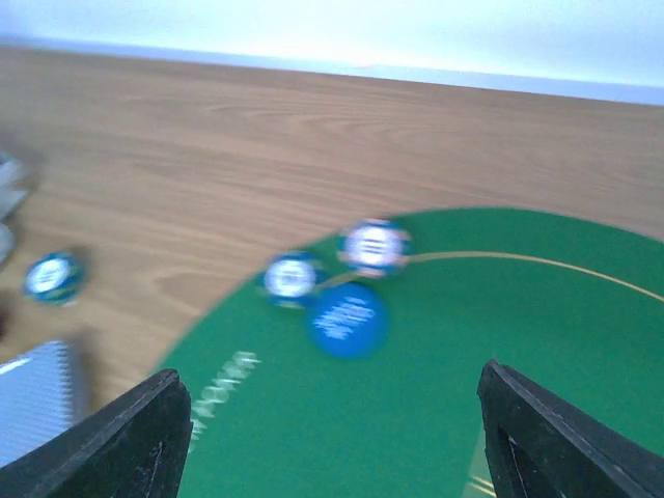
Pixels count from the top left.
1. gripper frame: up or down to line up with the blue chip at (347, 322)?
down
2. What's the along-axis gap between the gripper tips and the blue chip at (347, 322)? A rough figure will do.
14 cm
